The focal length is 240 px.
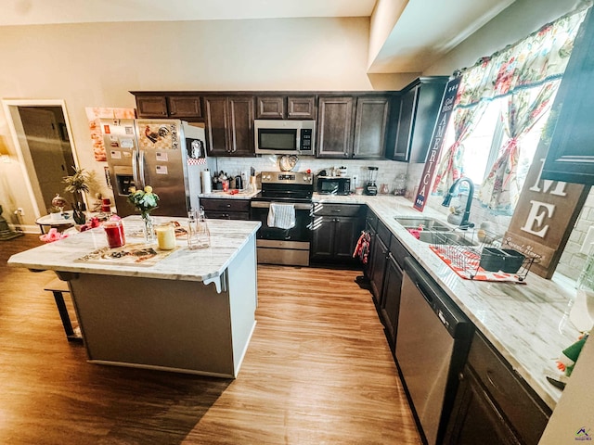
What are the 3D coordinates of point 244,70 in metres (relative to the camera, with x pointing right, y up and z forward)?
(-0.75, 2.17, 3.44)

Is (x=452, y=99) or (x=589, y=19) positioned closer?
(x=589, y=19)

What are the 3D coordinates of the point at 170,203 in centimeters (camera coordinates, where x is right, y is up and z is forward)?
(-166, 25, 316)

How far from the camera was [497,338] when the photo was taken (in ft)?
2.73

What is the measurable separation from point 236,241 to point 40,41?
481 centimetres

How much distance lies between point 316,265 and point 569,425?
2890 millimetres

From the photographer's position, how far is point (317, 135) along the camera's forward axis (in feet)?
10.7

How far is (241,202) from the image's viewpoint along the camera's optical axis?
327 centimetres

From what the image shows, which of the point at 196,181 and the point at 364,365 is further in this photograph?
the point at 196,181

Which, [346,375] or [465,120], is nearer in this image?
[346,375]

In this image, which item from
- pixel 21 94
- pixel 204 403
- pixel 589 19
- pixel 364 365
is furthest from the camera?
pixel 21 94

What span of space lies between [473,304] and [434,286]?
10.7 inches

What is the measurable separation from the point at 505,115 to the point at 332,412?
7.77ft

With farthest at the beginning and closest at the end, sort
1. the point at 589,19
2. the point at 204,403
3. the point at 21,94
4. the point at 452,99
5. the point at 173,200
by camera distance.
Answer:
the point at 21,94
the point at 173,200
the point at 452,99
the point at 204,403
the point at 589,19

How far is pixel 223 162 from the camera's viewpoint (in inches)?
149

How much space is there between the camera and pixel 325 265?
339 cm

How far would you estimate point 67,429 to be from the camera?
1392 millimetres

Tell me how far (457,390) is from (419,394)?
35 cm

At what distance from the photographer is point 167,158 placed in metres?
3.01

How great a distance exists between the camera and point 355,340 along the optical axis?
82.2 inches

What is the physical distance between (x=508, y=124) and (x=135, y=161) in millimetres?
3733

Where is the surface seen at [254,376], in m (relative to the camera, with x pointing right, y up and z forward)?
(-0.30, -1.11, 1.72)

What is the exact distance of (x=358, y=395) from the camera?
1.62m
